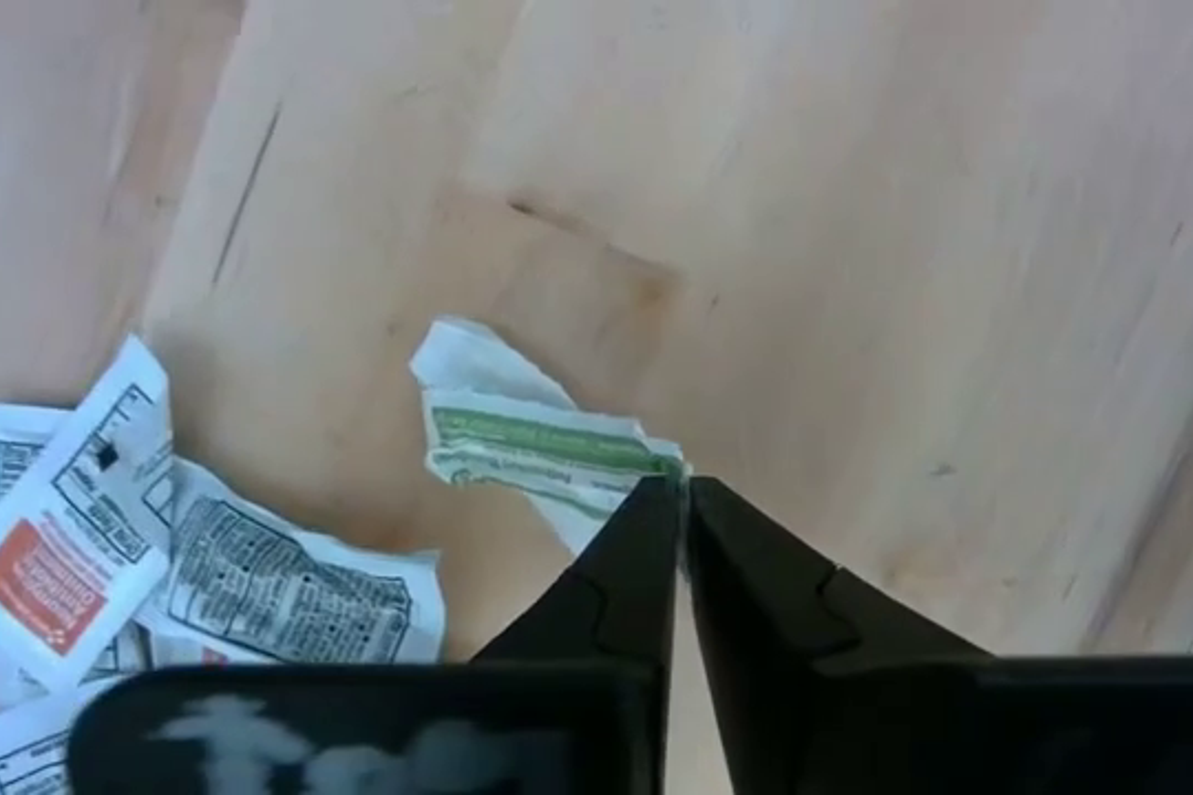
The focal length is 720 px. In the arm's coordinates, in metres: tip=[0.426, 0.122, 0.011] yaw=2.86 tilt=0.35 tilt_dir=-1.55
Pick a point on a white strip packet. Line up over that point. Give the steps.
White strip packet: at (3, 754)
Spot straight below the gripper: (696, 497)
Error right in the picture ≈ -0.122 m
Error up in the picture ≈ -0.047 m
Picture right, in the arm's axes = (cos(yaw), sin(yaw)) = (cos(2.86), sin(2.86)) = (-0.961, 0.278)
Picture up, in the arm's axes = (-sin(yaw), cos(yaw)) = (-0.278, -0.961)
Move = error right × picture right + error up × picture up = -0.122 × (-0.961, 0.278) + (-0.047) × (-0.278, -0.961) = (0.130, 0.011) m
Target = tip + move = (0.426, 0.122) + (0.130, 0.011) = (0.556, 0.133) m
Distance to move = √(0.130² + 0.011²) = 0.130 m
Lined up before the move (within 0.02 m)? 0.130 ≥ 0.02, so no
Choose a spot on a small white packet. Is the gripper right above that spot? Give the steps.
Small white packet: at (509, 431)
Spot straight below the gripper: (696, 497)
Error right in the picture ≈ -0.032 m
Error up in the picture ≈ 0.011 m
Picture right, in the arm's axes = (cos(yaw), sin(yaw)) = (cos(2.86), sin(2.86)) = (-0.961, 0.278)
Picture up, in the arm's axes = (-sin(yaw), cos(yaw)) = (-0.278, -0.961)
Move = error right × picture right + error up × picture up = -0.032 × (-0.961, 0.278) + 0.011 × (-0.278, -0.961) = (0.028, -0.019) m
Target = tip + move = (0.426, 0.122) + (0.028, -0.019) = (0.454, 0.103) m
Distance to move = √(0.028² + (-0.019)²) = 0.034 m
Lined up (within 0.02 m)? 0.034 ≥ 0.02, so no
